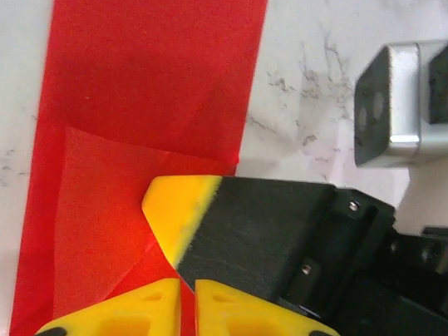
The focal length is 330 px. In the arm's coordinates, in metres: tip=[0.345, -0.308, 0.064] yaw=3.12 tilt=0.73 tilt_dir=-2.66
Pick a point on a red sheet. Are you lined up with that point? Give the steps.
Red sheet: at (151, 73)
Going straight down, the gripper lands at: (113, 247)
Gap right in the picture: about 0.019 m
Gap up in the picture: about 0.070 m
Picture right, in the arm's axes = (cos(yaw), sin(yaw)) = (cos(3.12), sin(3.12)) = (-1.000, 0.022)
Picture up, in the arm's axes = (-sin(yaw), cos(yaw)) = (-0.022, -1.000)
Move = gap right * picture right + gap up * picture up = 0.019 * (-1.000, 0.022) + 0.070 * (-0.022, -1.000) = (-0.021, -0.070) m
Goal = tip + move = (0.345, -0.308) + (-0.021, -0.070) = (0.324, -0.378) m
Distance to move = sqrt((-0.021)^2 + (-0.070)^2) = 0.073 m
Lined up (within 0.02 m)? 0.073 >= 0.02, so no
